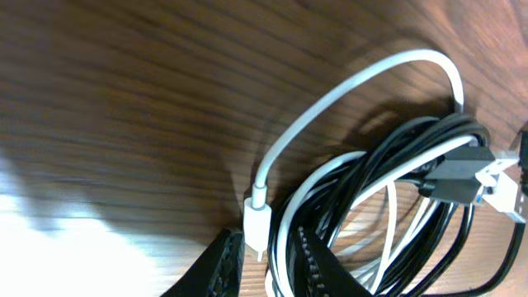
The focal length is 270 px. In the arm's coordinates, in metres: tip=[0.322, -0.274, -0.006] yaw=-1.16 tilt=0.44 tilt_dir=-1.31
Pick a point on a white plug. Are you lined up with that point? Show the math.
White plug: pixel (256, 223)
Spot straight below the gripper: (261, 241)
Error right in the image ≈ -0.001 m
Error up in the image ≈ 0.009 m
Image right, in the arm's axes = (cos(yaw), sin(yaw)) = (cos(-1.16), sin(-1.16)) = (0.399, -0.917)
Image up, in the arm's axes = (-sin(yaw), cos(yaw)) = (0.917, 0.399)
Move = error right * image right + error up * image up = -0.001 * (0.399, -0.917) + 0.009 * (0.917, 0.399) = (0.008, 0.005) m
New position = tip + move = (0.322, -0.274) + (0.008, 0.005) = (0.330, -0.269) m
Length of the move = sqrt(0.008^2 + 0.005^2) = 0.009 m
Lined up (within 0.02 m)? 0.009 < 0.02, so yes
